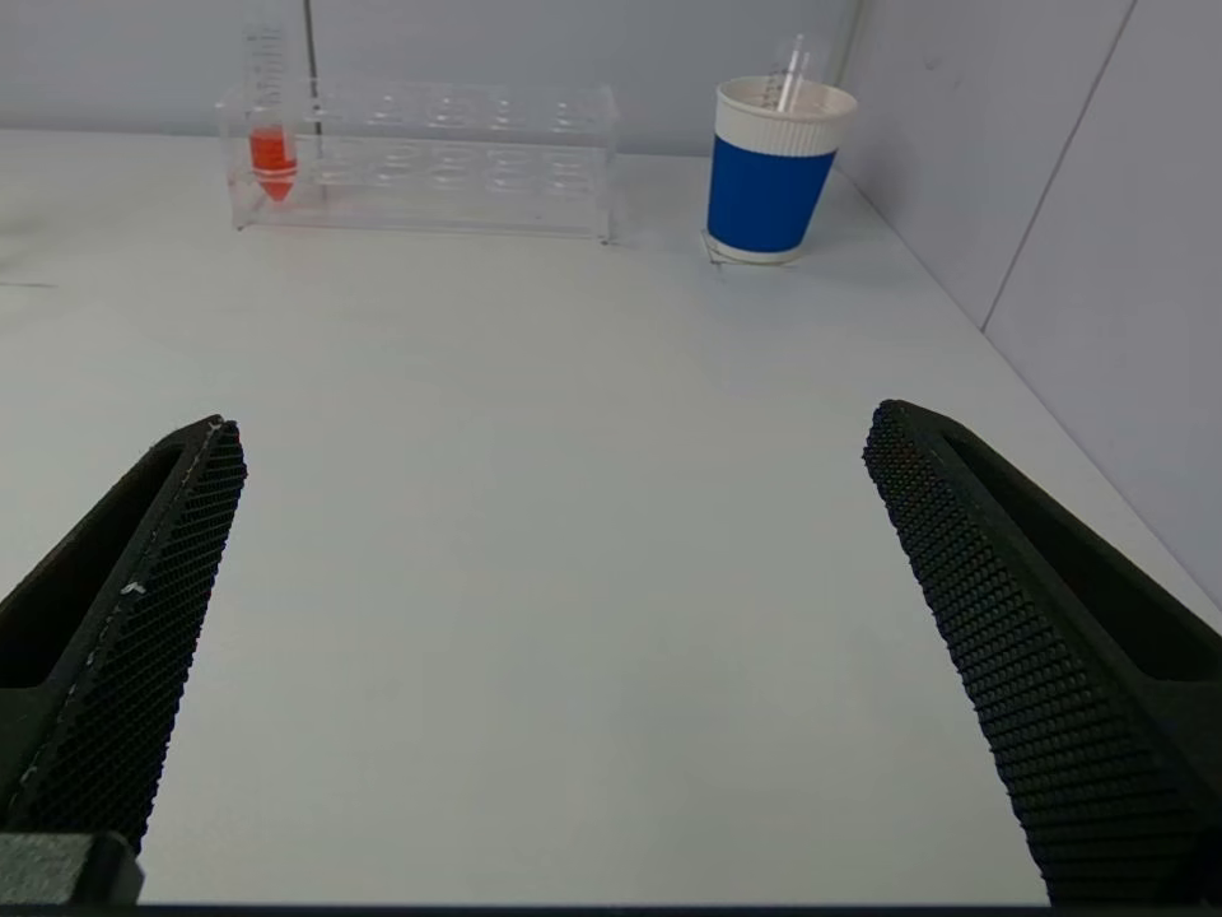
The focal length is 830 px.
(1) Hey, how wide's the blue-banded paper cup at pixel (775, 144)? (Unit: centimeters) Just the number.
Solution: 6.5
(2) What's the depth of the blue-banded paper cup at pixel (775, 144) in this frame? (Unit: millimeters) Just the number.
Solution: 452
